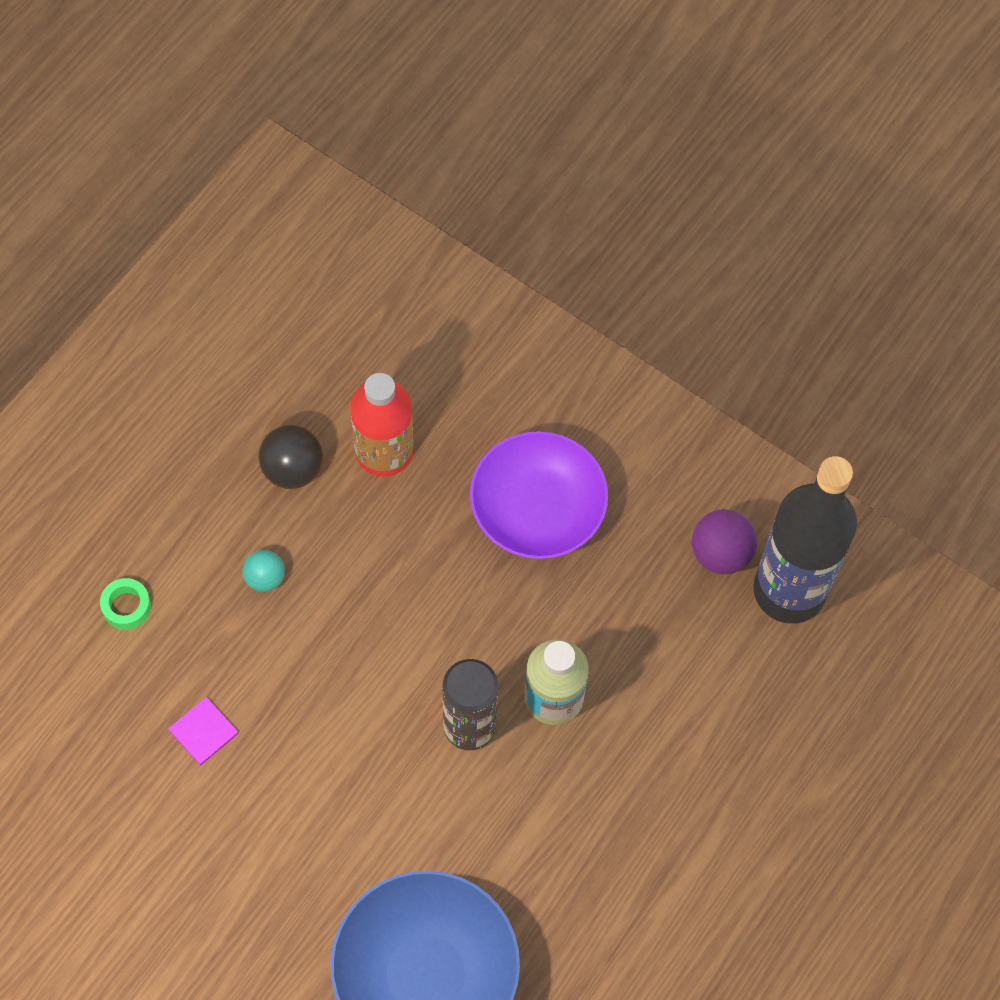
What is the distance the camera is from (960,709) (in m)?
2.256

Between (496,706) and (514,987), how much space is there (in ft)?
0.871

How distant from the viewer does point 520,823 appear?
2.201 m

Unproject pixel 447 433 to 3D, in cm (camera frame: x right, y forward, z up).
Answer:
(-5.6, 236.4, 7.0)

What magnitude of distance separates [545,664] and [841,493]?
32.9 centimetres

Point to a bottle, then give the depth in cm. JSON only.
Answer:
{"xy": [807, 545], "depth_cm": 210.9}

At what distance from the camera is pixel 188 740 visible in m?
2.221

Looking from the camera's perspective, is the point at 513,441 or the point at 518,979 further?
the point at 513,441

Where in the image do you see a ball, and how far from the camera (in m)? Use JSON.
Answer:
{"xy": [724, 541], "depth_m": 2.253}

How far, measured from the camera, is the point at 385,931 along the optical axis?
7.038 feet

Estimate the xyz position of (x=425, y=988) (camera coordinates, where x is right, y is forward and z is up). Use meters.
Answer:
(-0.071, 2.132, -0.466)

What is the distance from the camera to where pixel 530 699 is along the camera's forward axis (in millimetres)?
2208

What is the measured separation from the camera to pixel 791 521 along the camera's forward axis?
83.06 inches

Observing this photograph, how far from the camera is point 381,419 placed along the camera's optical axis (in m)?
2.235

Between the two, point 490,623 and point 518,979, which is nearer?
point 518,979

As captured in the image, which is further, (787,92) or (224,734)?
(787,92)

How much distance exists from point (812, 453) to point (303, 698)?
3.716 ft

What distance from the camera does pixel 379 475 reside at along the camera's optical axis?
7.682ft

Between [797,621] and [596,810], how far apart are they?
28.7 cm
